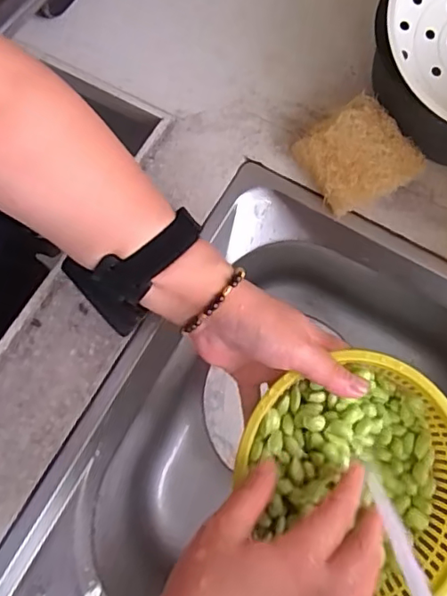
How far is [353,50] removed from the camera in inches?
21.08

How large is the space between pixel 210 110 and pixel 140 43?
0.12 metres

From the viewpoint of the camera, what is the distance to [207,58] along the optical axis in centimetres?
55.4

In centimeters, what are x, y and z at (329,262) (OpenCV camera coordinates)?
(11.1, -4.2, 56.8)

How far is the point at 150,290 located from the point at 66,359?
163mm

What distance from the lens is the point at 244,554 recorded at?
0.31m

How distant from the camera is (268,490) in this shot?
13.67 inches

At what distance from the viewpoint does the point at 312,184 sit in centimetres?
51.7

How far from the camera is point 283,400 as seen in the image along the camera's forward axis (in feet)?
1.34

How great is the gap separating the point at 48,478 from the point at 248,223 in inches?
10.22

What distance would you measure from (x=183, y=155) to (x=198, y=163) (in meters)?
0.02

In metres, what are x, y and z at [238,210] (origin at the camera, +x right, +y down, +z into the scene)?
(0.015, -0.089, 0.526)

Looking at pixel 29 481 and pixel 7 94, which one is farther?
pixel 29 481

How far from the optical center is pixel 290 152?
20.16 inches

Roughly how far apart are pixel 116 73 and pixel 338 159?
254mm

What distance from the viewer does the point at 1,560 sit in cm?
49.6

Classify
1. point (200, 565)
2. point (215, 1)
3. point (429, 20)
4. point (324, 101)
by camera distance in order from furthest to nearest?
point (215, 1) > point (324, 101) > point (429, 20) > point (200, 565)

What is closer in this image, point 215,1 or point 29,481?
point 29,481

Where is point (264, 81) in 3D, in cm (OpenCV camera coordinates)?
(4.2, -23.2, 54.2)

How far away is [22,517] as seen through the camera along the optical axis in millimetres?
499

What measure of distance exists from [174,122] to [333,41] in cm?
20.2

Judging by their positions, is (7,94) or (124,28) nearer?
(7,94)

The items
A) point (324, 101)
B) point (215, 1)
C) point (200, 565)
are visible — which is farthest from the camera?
point (215, 1)
